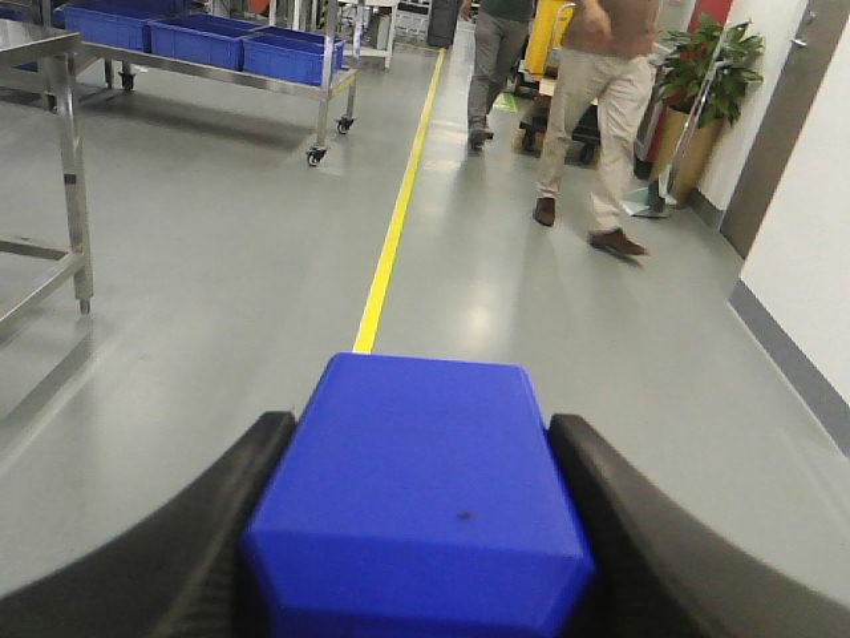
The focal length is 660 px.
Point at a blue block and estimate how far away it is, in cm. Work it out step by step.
Location: (419, 512)
Opposite edges: (262, 495), (567, 495)
Apparent span = 567 - 262 = 305 px
Actual span ≈ 4.3 cm
Depth = focal length * actual span / apparent span = 660 * 4.3 / 305 = 9.3 cm
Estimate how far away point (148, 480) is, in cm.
142.1
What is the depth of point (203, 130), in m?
3.59
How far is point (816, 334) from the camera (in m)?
2.19
